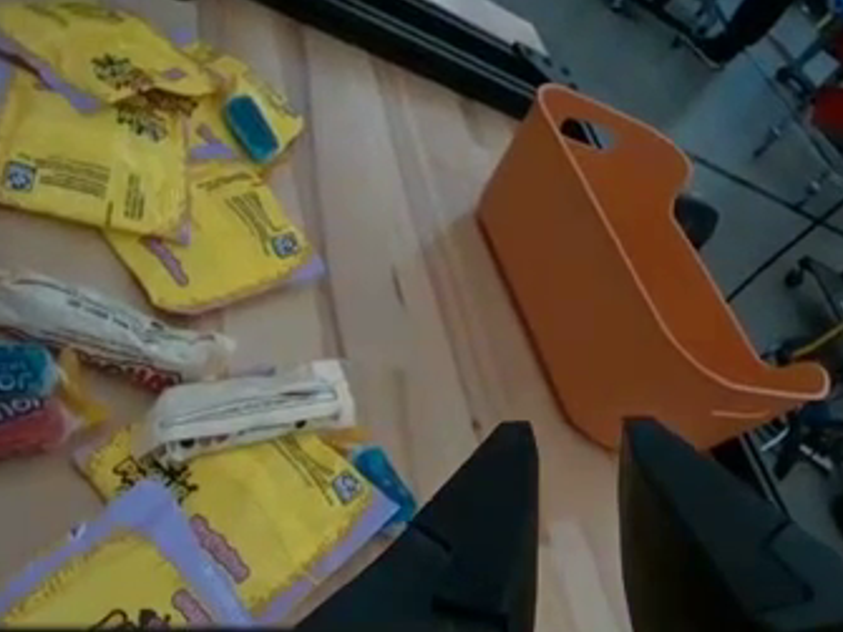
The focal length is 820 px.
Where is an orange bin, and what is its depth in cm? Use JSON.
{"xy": [642, 348], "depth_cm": 36.5}
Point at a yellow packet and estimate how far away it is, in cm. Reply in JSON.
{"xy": [247, 255], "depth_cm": 33.2}
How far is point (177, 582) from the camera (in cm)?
22.3
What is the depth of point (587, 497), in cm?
38.3
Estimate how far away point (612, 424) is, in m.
0.394
